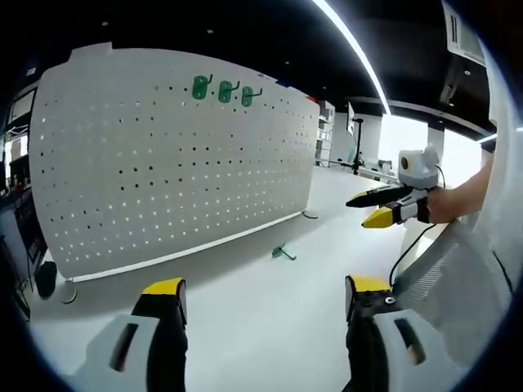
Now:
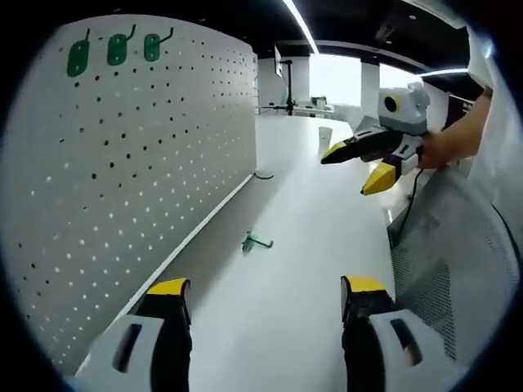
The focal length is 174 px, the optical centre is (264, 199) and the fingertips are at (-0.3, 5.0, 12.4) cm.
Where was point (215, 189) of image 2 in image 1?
[260, 212]
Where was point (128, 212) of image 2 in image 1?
[179, 201]
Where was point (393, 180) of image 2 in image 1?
[390, 221]
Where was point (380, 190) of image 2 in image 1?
[378, 226]
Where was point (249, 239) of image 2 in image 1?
[280, 249]
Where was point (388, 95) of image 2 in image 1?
[403, 156]
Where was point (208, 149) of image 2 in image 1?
[264, 180]
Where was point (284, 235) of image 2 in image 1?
[310, 255]
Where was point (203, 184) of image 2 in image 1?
[252, 205]
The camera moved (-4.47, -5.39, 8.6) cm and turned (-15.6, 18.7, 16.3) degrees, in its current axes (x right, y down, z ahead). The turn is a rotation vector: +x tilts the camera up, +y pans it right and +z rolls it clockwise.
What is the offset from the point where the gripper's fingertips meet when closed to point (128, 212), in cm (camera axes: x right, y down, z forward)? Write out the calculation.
Match in image 1: (179, 201)
Lens distortion: too large to triangulate
Estimated depth ≈ 16.5 cm
Right of the camera ≈ -16.7 cm
Down from the camera ≈ 1.6 cm
Offset = (right, down, depth) - fingertips = (-16.7, 1.6, 16.5) - (-0.3, 5.0, 12.4) = (-16.4, -3.4, 4.1) cm
If I closed now, would that point be between the fingertips? no
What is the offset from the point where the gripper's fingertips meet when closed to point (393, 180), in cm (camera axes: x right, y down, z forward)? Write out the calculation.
Match in image 1: (390, 221)
Lens distortion: noticeable, but triangulation still works here
With the camera's turn undone = (390, 221) rotated by (15.6, -18.7, -16.3) degrees = (315, 149)
Shift in x = 315 - 393 = -78 px
Pixels from centre = 315 - 264 = 51 px
Depth = (focal length × move right - pixels from centre × move ahead) / shift = (174 × (-4.47) - 51 × 8.6) / (-78) = (-777.78 - 438.6) / (-78) = -1216.38 / (-78) = 15.6 cm
Right of the camera ≈ 14.7 cm
Down from the camera ≈ -2.1 cm
Offset = (right, down, depth) - fingertips = (14.7, -2.1, 15.6) - (-0.3, 5.0, 12.4) = (15.0, -7.1, 3.2) cm
If I closed now, would that point be between the fingertips? no
